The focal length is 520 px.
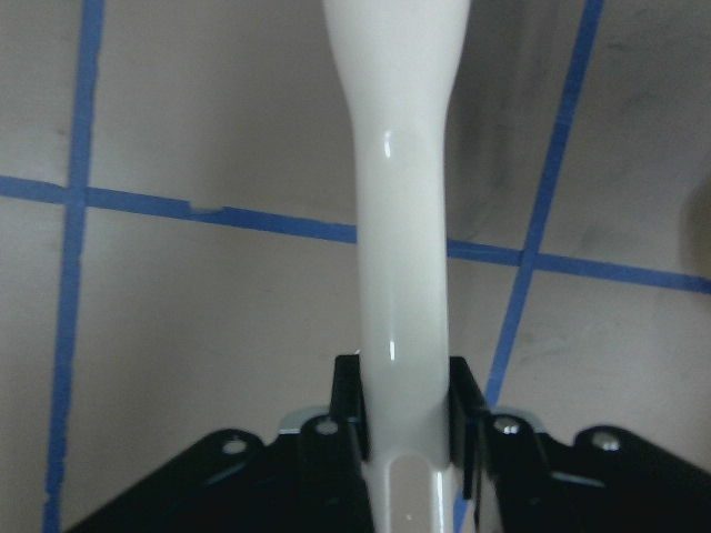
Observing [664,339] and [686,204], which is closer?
[686,204]

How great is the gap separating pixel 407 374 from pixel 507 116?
19.1cm

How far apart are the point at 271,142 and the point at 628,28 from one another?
0.652 feet

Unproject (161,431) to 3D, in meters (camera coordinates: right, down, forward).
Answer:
(-0.115, 0.095, 0.295)

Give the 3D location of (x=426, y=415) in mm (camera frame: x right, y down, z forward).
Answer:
(16, 39, 136)

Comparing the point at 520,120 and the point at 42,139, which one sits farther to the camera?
the point at 520,120

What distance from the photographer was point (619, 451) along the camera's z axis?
102 mm

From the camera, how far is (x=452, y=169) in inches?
11.08

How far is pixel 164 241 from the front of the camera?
10.66 inches

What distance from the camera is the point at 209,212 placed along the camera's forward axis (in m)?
0.270

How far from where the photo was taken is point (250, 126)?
0.862ft

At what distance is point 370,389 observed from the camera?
137 mm

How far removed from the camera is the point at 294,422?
0.381 ft

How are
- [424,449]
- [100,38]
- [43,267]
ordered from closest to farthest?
[424,449] < [100,38] < [43,267]

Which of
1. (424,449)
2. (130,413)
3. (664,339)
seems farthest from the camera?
(664,339)

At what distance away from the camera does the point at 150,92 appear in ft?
0.830

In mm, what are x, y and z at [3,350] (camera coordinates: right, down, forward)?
(-191, 45, 273)

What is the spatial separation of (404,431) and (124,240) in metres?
0.197

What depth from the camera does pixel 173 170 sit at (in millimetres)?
263

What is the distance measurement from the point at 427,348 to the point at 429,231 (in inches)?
1.20

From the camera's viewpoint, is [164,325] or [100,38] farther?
[164,325]

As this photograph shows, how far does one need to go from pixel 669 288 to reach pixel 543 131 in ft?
0.420

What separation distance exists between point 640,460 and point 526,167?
211 mm
